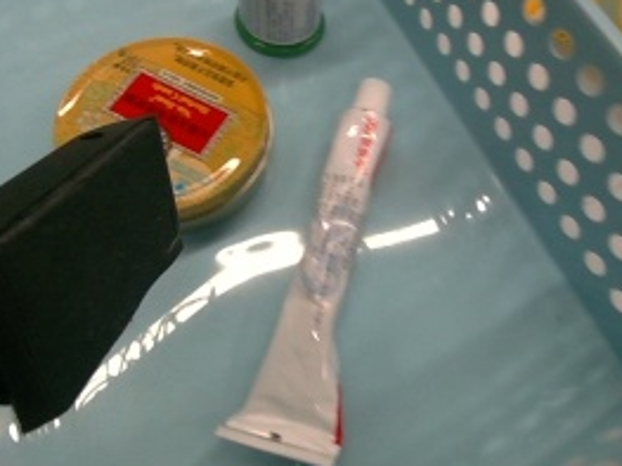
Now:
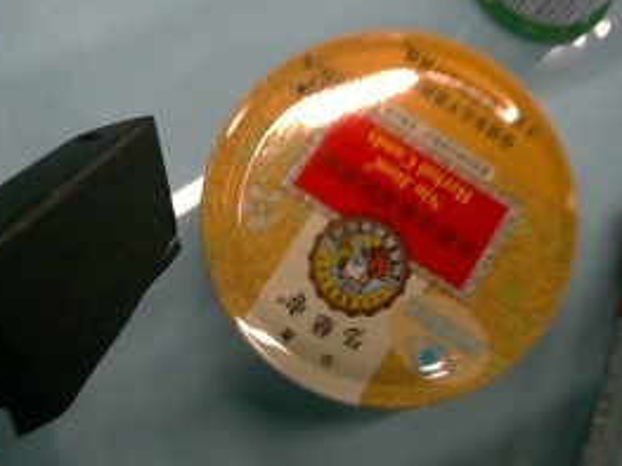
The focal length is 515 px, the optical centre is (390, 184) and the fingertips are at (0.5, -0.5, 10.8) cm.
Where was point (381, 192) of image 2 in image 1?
[158, 111]
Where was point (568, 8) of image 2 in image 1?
[281, 31]
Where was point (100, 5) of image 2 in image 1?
[14, 51]
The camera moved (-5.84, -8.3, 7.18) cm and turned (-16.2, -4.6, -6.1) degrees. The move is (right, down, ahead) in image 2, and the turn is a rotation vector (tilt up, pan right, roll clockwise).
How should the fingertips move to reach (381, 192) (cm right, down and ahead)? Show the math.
In image 1: (158, 111)
Lens distortion: small
Without the rotation = (158, 111) rotated by (16.2, 4.6, 6.1) degrees = (205, -67)
Parallax in y = -67 - 192 = -259 px
Pixels from centre = -67 - 184 = -251 px
Depth = (focal length · move down - pixels from centre · move ahead) / parallax = (515 · (-8.3) - (-251) · 7.18) / (-259) = (-4274.5 - (-1802.18)) / (-259) = -2472.32 / (-259) = 9.5 cm
Right of the camera = (x - centre x) · depth / focal length = (381 - 390) · 9.5 / 515 = -0.2 cm
Down from the camera = (y - centre y) · depth / focal length = (192 - 184) · 9.5 / 515 = 0.1 cm
Offset = (right, down, depth) - fingertips = (-0.2, 0.1, 9.5) - (0.5, -0.5, 10.8) = (-0.7, 0.6, -1.3) cm
Would closing now pinch that exact spot? yes
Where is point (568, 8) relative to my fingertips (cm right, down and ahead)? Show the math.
In image 1: (281, 31)
Lens distortion: small
Without the rotation = (281, 31) rotated by (16.2, 4.6, 6.1) degrees = (339, -154)
Parallax in x = 339 - 568 = -229 px
Pixels from centre = 339 - 390 = -51 px
Depth = (focal length · move right - pixels from centre · move ahead) / parallax = (515 · (-5.84) - (-51) · 7.18) / (-229) = (-3007.6 - (-366.18)) / (-229) = -2641.42 / (-229) = 11.5 cm
Right of the camera = (x - centre x) · depth / focal length = (568 - 390) · 11.5 / 515 = 4.0 cm
Down from the camera = (y - centre y) · depth / focal length = (8 - 184) · 11.5 / 515 = -3.9 cm
Offset = (right, down, depth) - fingertips = (4.0, -3.9, 11.5) - (0.5, -0.5, 10.8) = (3.5, -3.4, 0.7) cm
Would closing now pinch that exact spot? no
